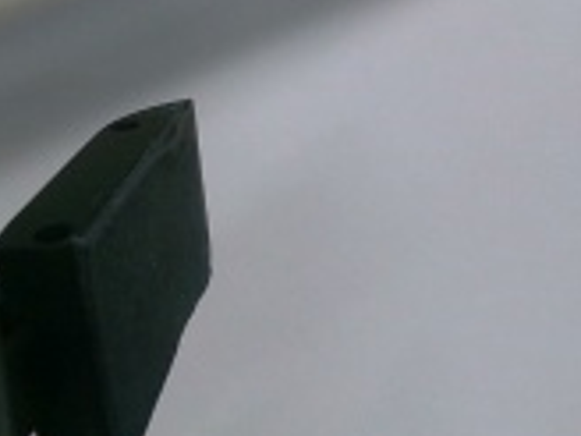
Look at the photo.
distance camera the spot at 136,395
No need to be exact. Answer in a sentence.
The spot at 136,395 lies at roughly 9 cm from the camera.
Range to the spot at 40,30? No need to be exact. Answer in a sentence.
The spot at 40,30 sits 24 cm from the camera.
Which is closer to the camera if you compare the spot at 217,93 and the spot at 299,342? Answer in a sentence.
Between the spot at 217,93 and the spot at 299,342, the one that comes first in depth is the spot at 299,342.
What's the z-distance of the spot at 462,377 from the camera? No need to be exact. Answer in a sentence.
The image puts the spot at 462,377 at a depth of 21 cm.
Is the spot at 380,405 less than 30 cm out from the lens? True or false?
true
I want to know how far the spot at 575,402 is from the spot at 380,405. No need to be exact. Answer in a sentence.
The direct distance between the spot at 575,402 and the spot at 380,405 works out to 6 cm.
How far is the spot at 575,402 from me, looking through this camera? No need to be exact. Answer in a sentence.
From where the picture was taken, the spot at 575,402 is about 21 cm away.
